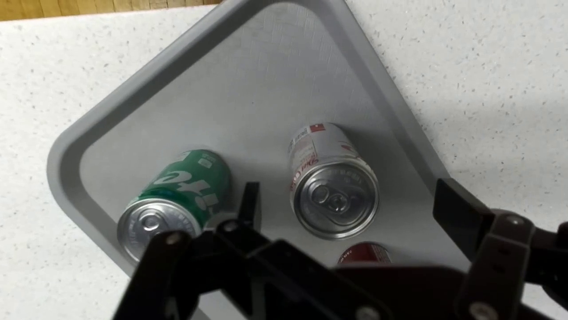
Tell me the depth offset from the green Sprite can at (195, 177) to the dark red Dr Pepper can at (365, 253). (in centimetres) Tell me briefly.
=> Around 6.9 centimetres deeper.
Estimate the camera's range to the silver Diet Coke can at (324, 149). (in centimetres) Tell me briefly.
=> 21.3 centimetres, roughly.
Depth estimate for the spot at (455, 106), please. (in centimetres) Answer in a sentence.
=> I'd estimate 28.9 centimetres.
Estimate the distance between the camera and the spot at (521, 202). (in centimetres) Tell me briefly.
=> 31.7 centimetres from the camera.
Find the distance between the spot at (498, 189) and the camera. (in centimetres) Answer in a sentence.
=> The camera is 31.3 centimetres from the spot at (498, 189).
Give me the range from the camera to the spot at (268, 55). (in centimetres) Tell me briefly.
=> 27.2 centimetres or so.
